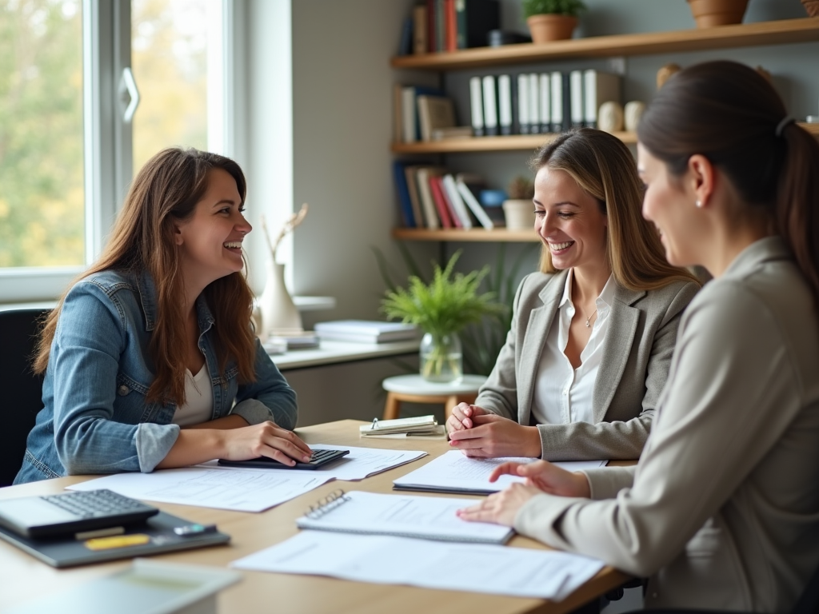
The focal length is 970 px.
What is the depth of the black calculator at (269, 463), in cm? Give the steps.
Opposite edges: (218, 460), (338, 459)
True size across the line of sight ≈ 21.8 cm
Size in pixels = √((338 - 218)² + (460 - 459)²) = 120 px
Depth = focal length × true size / size in pixels = 970 × 21.8 / 120 = 176.2 cm
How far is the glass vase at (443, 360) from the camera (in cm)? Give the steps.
Opposite edges: (441, 335), (441, 382)
True size across the line of sight ≈ 16.8 cm
Size in pixels = 382 - 335 = 47 px
Depth = focal length × true size / size in pixels = 970 × 16.8 / 47 = 346.7 cm
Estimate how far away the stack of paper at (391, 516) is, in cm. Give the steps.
Opposite edges: (297, 518), (513, 535)
True size across the line of sight ≈ 31.3 cm
Size in pixels = √((513 - 297)² + (535 - 518)²) = 217 px
Depth = focal length × true size / size in pixels = 970 × 31.3 / 217 = 139.9 cm
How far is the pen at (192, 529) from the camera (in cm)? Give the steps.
Opposite edges: (174, 532), (216, 526)
True size across the line of sight ≈ 5.9 cm
Size in pixels = √((216 - 174)² + (532 - 526)²) = 42 px
Depth = focal length × true size / size in pixels = 970 × 5.9 / 42 = 136.3 cm
